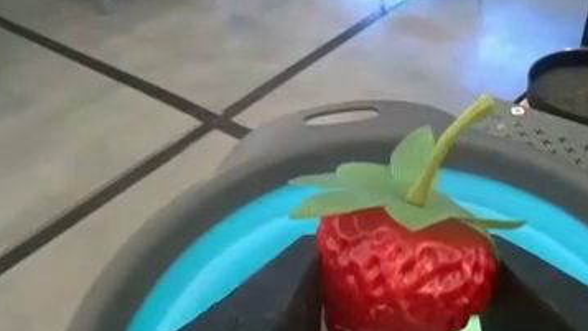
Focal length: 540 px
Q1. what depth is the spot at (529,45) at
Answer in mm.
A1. 2299

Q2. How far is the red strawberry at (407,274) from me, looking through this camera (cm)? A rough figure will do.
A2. 8

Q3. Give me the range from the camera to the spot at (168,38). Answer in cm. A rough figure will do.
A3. 280

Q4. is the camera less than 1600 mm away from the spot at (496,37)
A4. no

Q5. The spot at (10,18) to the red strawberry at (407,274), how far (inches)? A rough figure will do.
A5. 142

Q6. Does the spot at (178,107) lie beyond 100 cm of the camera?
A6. yes

